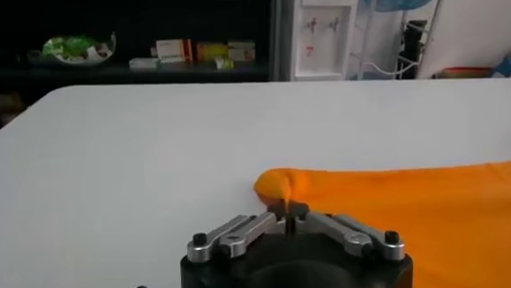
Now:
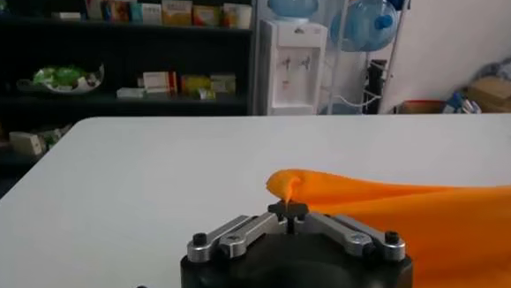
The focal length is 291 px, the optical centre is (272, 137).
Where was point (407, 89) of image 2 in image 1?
[448, 55]
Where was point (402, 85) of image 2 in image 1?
[443, 51]
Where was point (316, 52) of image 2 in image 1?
[346, 12]
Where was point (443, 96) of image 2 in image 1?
[491, 62]
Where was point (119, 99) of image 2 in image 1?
[132, 70]
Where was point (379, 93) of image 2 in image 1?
[416, 59]
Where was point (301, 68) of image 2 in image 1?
[328, 31]
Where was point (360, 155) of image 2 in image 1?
[419, 134]
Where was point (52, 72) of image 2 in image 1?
[61, 41]
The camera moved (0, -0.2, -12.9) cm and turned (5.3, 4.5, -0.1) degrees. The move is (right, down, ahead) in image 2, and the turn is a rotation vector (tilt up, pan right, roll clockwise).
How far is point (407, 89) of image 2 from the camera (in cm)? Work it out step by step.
Same point in image 1: (448, 55)
Lens distortion: small
With the camera's turn undone = (448, 55) rotated by (-5.3, -4.5, 0.1) degrees = (415, 86)
Shift in x = 415 − 407 = 8 px, too small to triangulate
Estimated depth ≈ 217.1 cm
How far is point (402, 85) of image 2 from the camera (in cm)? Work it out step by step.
Same point in image 1: (443, 51)
Lens distortion: small
With the camera's turn undone = (443, 51) rotated by (-5.3, -4.5, 0.1) degrees = (410, 83)
Shift in x = 410 − 402 = 8 px, too small to triangulate
Estimated depth ≈ 214.6 cm
